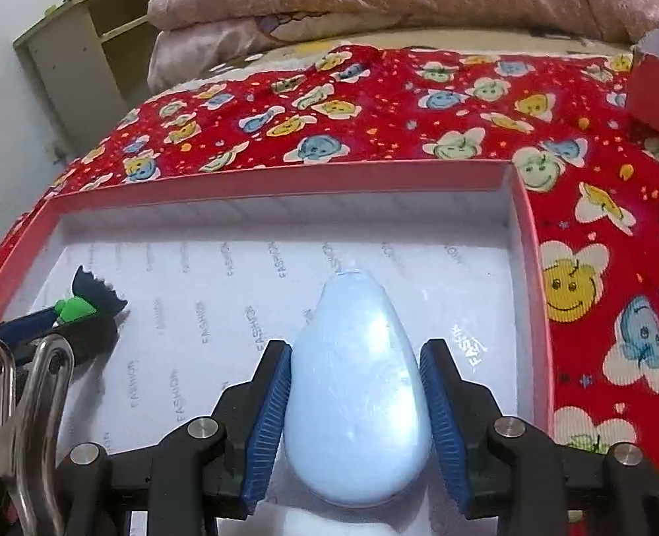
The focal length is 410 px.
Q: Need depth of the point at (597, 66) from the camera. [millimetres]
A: Its depth is about 292 millimetres.
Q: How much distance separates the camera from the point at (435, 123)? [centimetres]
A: 25.9 centimetres or so.
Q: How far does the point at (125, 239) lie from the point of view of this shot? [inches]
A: It's 8.8 inches away.
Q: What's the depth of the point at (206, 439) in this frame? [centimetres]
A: Estimated at 7.6 centimetres.
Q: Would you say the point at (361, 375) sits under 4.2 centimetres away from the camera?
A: No.
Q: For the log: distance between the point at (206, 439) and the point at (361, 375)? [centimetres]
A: Straight line: 4.4 centimetres.
